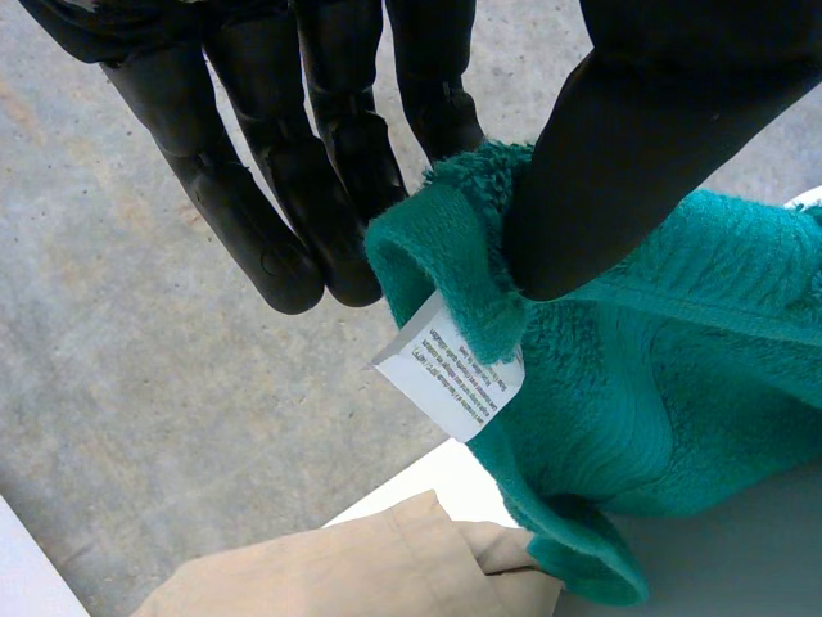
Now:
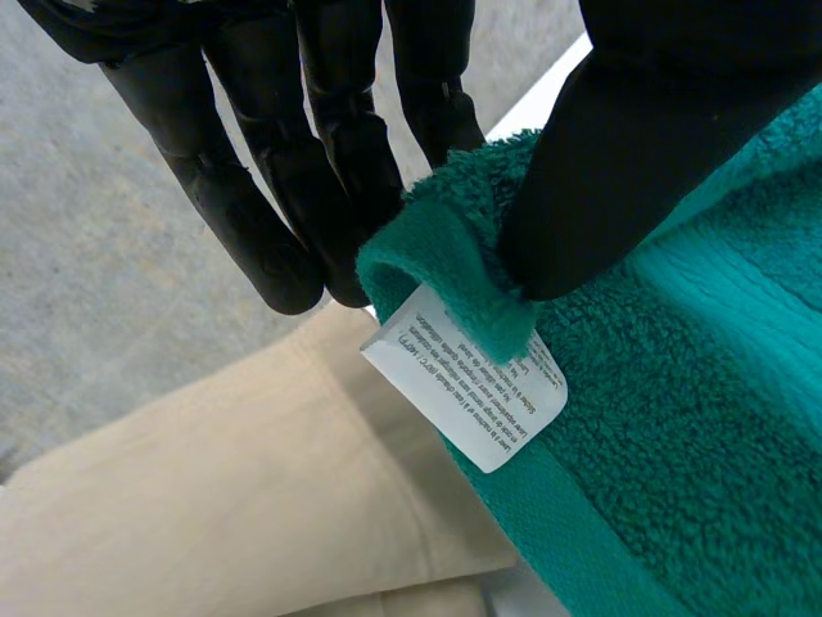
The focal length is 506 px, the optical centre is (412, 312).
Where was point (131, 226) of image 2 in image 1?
[251, 385]
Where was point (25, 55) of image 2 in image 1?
[229, 257]
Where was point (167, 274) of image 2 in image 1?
[263, 428]
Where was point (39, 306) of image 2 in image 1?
[160, 430]
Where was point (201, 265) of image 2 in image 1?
[291, 427]
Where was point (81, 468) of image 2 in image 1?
[231, 572]
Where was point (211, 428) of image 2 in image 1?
[326, 566]
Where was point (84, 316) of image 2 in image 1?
[188, 447]
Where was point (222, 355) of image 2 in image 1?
[282, 508]
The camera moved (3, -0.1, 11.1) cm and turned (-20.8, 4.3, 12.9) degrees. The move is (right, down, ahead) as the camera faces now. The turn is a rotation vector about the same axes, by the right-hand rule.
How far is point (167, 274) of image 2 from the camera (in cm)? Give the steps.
Same point in image 1: (263, 428)
Lens distortion: small
Corrected for the turn = (263, 428) rotated by (20.8, -4.3, -12.9) degrees = (235, 278)
Parallax in x = 235 - 167 = 68 px
Pixels from centre = 235 - 412 = -177 px
Depth = (focal length * move right - pixels from centre * move ahead) / parallax = (506 * 3 - (-177) * 11.1) / 68 = (1518 - (-1964.7)) / 68 = 3482.7 / 68 = 51.2 cm
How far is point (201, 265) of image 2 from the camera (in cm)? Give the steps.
Same point in image 1: (291, 427)
Lens distortion: small
Corrected for the turn = (291, 427) rotated by (20.8, -4.3, -12.9) degrees = (262, 271)
Parallax in x = 262 - 201 = 61 px
Pixels from centre = 262 - 412 = -150 px
Depth = (focal length * move right - pixels from centre * move ahead) / parallax = (506 * 3 - (-150) * 11.1) / 61 = (1518 - (-1665)) / 61 = 3183 / 61 = 52.2 cm
